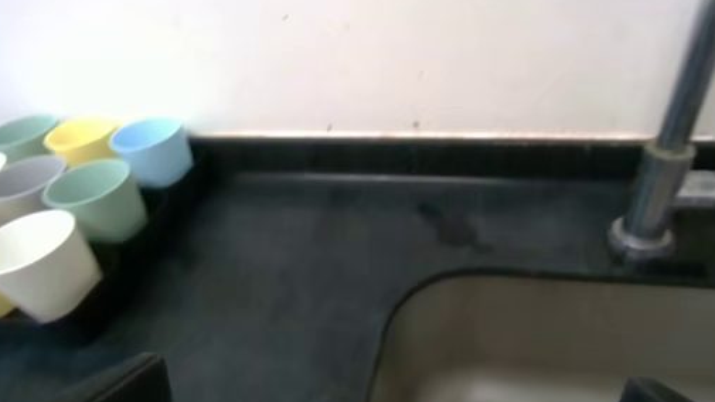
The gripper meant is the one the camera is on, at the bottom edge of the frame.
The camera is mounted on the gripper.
If the gripper were to line up with the faucet at pixel (685,111), would it shift left or right? Right.
If I'm looking through this camera, how far away is the faucet at pixel (685,111) in centimeters? 34.2 cm.
